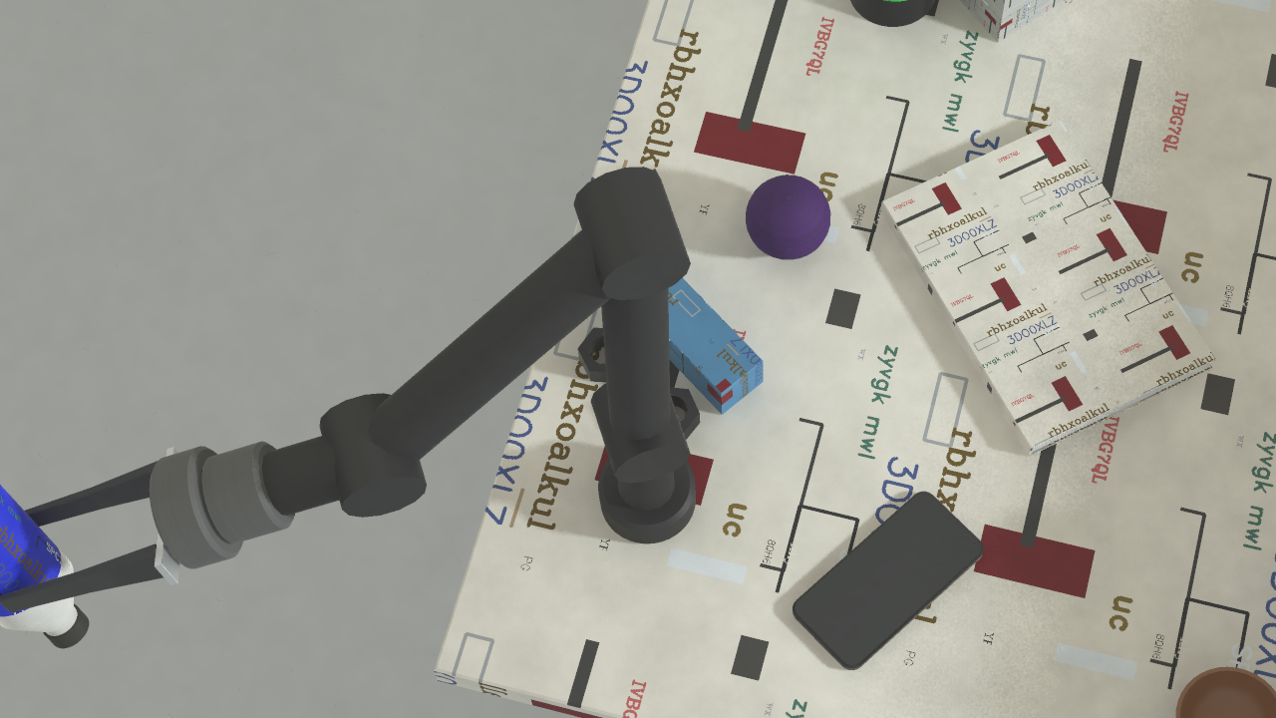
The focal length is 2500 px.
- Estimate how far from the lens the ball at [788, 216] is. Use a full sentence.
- The distance from the camera to the ball at [788, 216] comes out to 1.99 m.
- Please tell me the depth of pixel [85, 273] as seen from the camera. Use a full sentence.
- The distance from the camera to pixel [85, 273] comes out to 2.79 m.
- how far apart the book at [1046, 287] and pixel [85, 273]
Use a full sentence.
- Taking depth into account, the book at [1046, 287] and pixel [85, 273] are 1.23 m apart.
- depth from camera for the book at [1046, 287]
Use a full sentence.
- From where the picture was taken, the book at [1046, 287] is about 2.01 m away.
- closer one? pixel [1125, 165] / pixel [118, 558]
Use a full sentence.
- In the comparison between pixel [1125, 165] and pixel [118, 558], the closer to the camera is pixel [118, 558].
